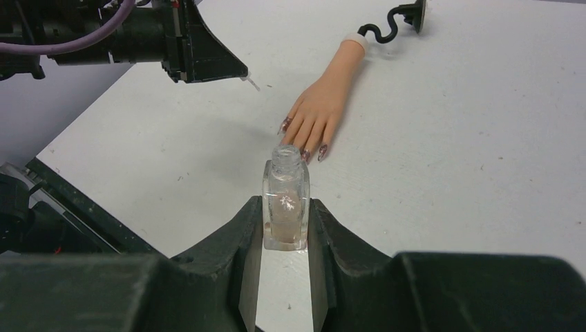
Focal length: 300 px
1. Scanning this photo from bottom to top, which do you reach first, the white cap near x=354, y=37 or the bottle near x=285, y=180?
The bottle.
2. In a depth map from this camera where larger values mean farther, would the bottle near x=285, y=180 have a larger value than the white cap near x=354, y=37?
No.
